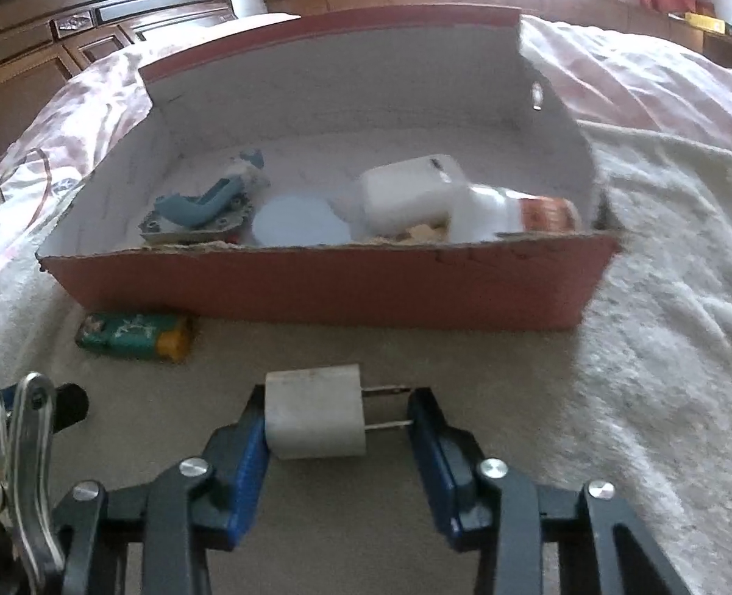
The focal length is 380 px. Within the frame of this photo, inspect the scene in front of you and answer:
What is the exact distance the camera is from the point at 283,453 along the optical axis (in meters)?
0.101

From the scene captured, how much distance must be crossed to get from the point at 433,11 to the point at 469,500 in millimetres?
234

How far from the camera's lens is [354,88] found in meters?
0.223

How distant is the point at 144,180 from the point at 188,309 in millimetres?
151

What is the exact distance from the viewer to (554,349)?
0.133 metres

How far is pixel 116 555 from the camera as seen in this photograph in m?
0.052

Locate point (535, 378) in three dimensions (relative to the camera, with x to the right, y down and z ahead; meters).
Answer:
(0.064, 0.030, 0.128)

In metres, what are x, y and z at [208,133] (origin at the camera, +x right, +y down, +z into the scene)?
(-0.124, -0.132, 0.259)

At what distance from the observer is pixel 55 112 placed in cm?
41.2

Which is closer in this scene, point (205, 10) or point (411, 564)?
point (411, 564)

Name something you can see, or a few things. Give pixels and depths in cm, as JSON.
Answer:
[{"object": "white bottle", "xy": [514, 216], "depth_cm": 11.4}, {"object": "white charger case", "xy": [413, 189], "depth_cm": 16.5}, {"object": "pale blue round case", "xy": [297, 224], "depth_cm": 17.3}, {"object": "green lighter-like box", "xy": [136, 336], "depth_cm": 15.2}, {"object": "white plug adapter", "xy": [316, 413], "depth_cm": 10.1}, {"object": "red cardboard box", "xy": [331, 283], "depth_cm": 12.7}]

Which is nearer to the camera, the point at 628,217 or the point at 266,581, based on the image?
the point at 266,581

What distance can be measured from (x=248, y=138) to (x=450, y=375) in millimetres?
235

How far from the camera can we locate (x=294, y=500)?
113 mm

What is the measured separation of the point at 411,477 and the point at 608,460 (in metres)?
0.073

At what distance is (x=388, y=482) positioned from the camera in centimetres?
11.4

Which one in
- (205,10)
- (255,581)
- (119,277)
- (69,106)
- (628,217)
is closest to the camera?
(255,581)

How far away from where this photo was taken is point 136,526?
0.057 meters
